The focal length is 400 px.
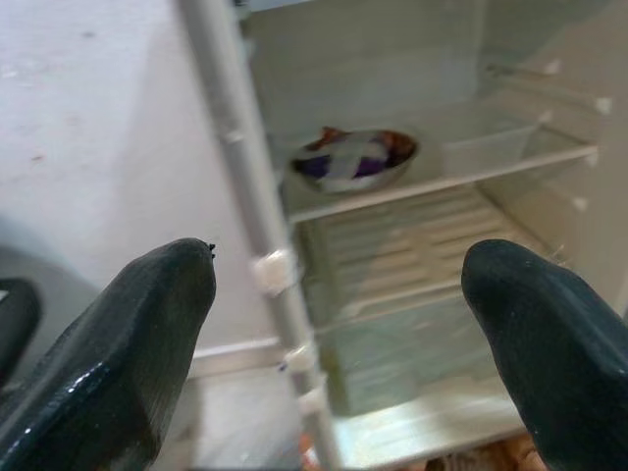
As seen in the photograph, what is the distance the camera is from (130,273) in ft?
0.246

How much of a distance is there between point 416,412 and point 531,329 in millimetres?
659

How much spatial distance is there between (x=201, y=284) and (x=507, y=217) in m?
0.664

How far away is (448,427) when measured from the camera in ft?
2.086

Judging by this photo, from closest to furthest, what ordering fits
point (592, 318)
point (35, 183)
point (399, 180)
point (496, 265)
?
point (592, 318)
point (496, 265)
point (399, 180)
point (35, 183)

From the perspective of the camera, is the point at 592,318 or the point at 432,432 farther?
the point at 432,432

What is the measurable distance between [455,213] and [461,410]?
12.82 inches

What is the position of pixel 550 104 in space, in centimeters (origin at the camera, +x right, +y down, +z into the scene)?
(31.1, -17.3, 53.3)

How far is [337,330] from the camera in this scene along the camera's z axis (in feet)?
1.806

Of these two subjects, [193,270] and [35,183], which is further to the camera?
[35,183]

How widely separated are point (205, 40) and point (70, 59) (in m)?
0.522

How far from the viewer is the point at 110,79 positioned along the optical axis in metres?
0.664

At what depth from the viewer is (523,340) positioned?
0.252ft

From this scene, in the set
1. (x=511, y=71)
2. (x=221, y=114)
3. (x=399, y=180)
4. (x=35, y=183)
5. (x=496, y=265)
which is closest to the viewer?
(x=496, y=265)

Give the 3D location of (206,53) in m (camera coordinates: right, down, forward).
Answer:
(-0.074, -0.120, 0.267)

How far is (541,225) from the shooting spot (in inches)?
23.99

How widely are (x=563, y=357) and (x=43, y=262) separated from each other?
1000 mm

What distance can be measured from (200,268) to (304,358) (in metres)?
0.372

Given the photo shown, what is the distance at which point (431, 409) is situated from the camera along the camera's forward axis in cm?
66.0

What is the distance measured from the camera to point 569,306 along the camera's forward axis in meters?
0.066

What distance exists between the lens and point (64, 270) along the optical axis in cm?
86.4

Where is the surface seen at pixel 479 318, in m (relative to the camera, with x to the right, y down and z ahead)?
(0.038, 0.020, 0.095)

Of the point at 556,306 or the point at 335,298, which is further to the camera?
the point at 335,298
